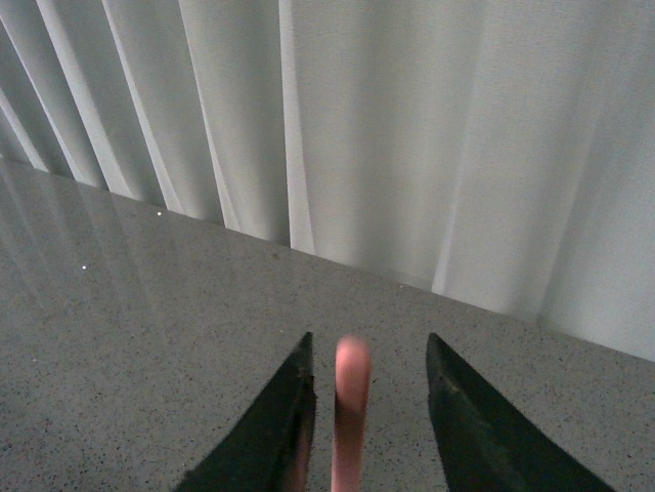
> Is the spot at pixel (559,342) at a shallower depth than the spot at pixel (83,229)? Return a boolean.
true
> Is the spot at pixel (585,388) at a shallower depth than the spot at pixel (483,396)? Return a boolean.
false
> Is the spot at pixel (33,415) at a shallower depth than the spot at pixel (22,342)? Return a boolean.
true
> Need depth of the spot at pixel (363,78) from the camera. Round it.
0.40 metres
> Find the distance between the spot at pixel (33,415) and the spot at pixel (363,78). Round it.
0.43 metres
